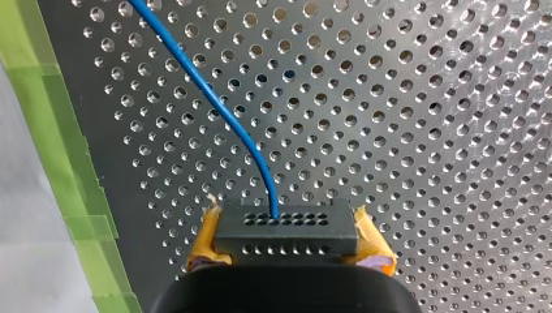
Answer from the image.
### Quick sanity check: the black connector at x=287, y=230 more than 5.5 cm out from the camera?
Yes

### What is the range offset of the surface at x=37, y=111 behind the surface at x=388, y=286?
21.5 cm

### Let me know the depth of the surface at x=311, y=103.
28.6 cm

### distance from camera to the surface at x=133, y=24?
26.4 cm

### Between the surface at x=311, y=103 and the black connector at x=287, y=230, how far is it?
18.5 cm

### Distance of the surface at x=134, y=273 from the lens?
36.5 cm

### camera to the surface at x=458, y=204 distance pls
32.1 cm

